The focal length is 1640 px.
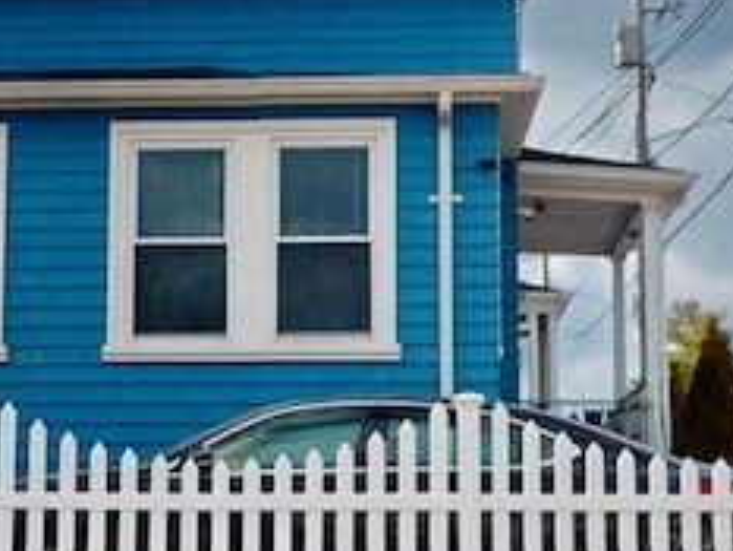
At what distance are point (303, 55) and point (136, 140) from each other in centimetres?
153

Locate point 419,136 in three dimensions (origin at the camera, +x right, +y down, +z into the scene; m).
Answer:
(0.37, -0.96, 11.40)

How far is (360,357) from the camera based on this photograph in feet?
37.0

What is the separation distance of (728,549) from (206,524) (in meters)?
2.23

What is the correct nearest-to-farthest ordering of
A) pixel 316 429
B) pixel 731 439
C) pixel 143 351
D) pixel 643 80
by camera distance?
1. pixel 316 429
2. pixel 143 351
3. pixel 731 439
4. pixel 643 80

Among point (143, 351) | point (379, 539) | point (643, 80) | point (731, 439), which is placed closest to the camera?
point (379, 539)

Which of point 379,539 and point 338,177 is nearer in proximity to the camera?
point 379,539

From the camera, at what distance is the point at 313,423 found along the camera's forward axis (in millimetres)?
8803

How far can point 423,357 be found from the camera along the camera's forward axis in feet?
36.9

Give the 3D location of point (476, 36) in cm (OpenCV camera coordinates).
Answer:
(82, -179, 1224)

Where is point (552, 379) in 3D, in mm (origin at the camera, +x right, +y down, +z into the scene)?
(2139, 1199, 19028)

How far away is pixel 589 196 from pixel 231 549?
6.88 metres

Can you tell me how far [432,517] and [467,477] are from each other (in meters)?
0.22

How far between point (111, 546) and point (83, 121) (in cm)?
518

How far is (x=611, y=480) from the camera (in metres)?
7.57

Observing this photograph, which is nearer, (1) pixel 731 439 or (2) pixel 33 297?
(2) pixel 33 297

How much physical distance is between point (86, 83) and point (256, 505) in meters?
5.49

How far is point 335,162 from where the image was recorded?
1153cm

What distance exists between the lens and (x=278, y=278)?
11446mm

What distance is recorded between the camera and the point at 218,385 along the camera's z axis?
37.2 ft

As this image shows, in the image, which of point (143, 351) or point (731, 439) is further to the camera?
point (731, 439)

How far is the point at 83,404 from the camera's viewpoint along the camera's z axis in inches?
447

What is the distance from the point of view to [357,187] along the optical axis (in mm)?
11477
